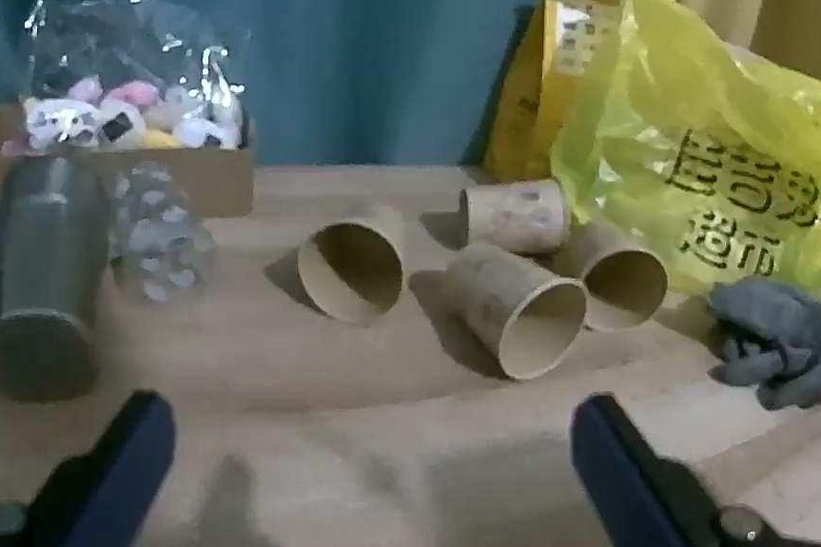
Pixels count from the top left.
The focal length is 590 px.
**Question:** How long is the cup located at column 495, row 297 at its longest point, in cm?
**Answer:** 9.1 centimetres

**Question:** What's the range from the camera to the cup located at column 495, row 297, in cm?
**Answer:** 33.4 centimetres

**Question:** If I'm looking through this camera, how far away is the yellow plastic bag located at column 733, row 164, in cm?
**Answer:** 43.4 centimetres

